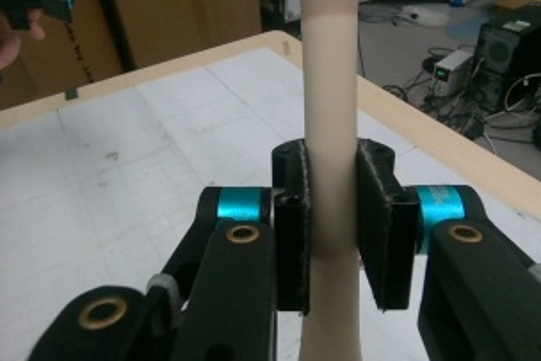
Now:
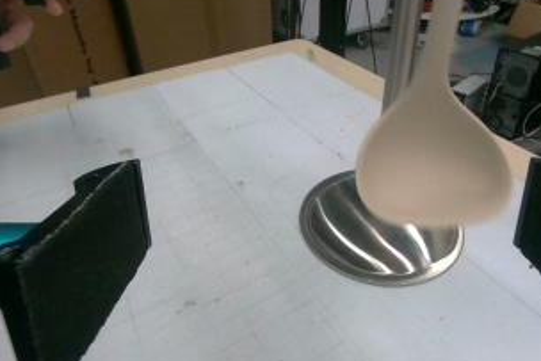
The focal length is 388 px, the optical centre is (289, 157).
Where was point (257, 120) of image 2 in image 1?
[230, 120]
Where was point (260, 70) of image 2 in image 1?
[236, 67]
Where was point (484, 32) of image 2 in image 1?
[475, 2]
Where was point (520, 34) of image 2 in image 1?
[508, 5]
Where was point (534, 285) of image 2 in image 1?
hidden
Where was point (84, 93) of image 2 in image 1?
[72, 95]
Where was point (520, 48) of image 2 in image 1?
[502, 24]
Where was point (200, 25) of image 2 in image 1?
[186, 7]
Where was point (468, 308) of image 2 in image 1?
hidden
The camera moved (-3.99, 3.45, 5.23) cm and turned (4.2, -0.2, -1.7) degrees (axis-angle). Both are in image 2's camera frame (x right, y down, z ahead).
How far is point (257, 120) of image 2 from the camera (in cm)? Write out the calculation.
Match in image 1: (230, 120)
Lens distortion: small
Corrected for the turn = (230, 120) rotated by (-4.2, 0.2, 1.7) degrees = (232, 147)
Disparity in y = 147 − 120 = 27 px
Pixels from centre = 147 − 157 = -10 px
Depth = (focal length × move down − pixels from centre × move ahead) / disparity = (388 × 3.45 − (-10) × 5.23) / 27 = (1338.6 − (-52.3)) / 27 = 1390.9 / 27 = 51.5 cm
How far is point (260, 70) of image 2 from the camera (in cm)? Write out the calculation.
Match in image 1: (236, 67)
Lens distortion: small
Corrected for the turn = (236, 67) rotated by (-4.2, 0.2, 1.7) degrees = (240, 95)
Disparity in y = 95 − 70 = 25 px
Pixels from centre = 95 − 157 = -62 px
Depth = (focal length × move down − pixels from centre × move ahead) / disparity = (388 × 3.45 − (-62) × 5.23) / 25 = (1338.6 − (-324.26)) / 25 = 1662.86 / 25 = 66.5 cm
